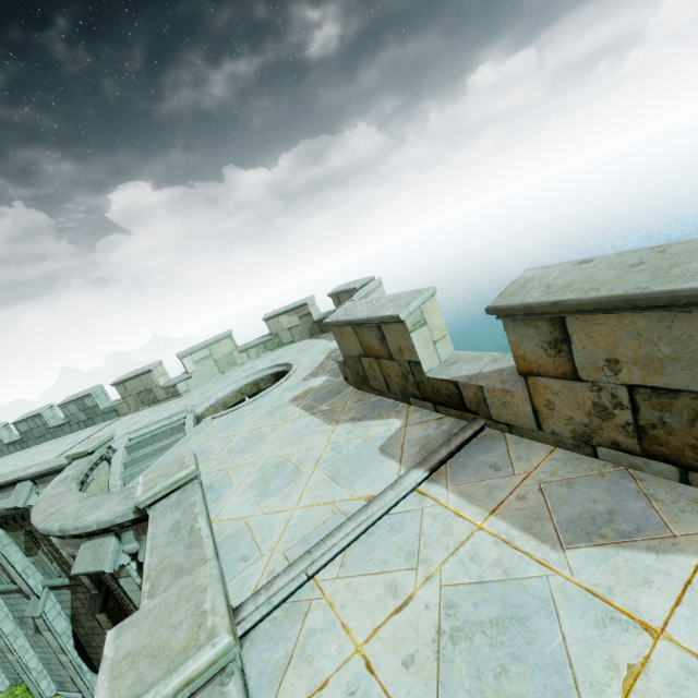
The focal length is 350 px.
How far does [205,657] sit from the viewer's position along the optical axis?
2260mm

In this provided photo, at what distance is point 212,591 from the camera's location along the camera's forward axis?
2736 mm

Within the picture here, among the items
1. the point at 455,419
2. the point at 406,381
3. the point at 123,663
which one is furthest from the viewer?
the point at 406,381

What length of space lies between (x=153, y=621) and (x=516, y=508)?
2975 mm

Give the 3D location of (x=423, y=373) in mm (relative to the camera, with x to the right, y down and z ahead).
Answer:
(968, 318, 4523)

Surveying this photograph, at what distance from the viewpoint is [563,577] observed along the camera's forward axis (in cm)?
220

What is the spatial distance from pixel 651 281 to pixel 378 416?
375cm

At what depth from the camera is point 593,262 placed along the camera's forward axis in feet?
8.86

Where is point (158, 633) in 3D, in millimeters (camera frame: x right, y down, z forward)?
(-1398, 2088, 2564)

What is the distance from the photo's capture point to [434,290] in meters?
4.48

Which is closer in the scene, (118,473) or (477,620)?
(477,620)

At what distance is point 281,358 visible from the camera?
497 inches

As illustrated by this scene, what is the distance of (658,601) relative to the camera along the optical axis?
190 centimetres

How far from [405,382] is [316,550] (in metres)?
2.57

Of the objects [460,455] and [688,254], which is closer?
[688,254]

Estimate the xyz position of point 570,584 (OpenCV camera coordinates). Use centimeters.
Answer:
(137, 145, 215)

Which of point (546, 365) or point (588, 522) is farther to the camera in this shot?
point (546, 365)

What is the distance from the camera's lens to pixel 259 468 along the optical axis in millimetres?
5266

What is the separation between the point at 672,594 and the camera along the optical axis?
190 cm

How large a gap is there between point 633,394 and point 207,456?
6.44 m

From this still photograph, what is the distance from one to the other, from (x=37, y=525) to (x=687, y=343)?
31.0ft

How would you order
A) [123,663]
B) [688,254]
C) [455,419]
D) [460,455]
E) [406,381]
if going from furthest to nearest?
[406,381], [455,419], [460,455], [123,663], [688,254]

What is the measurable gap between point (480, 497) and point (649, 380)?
157cm
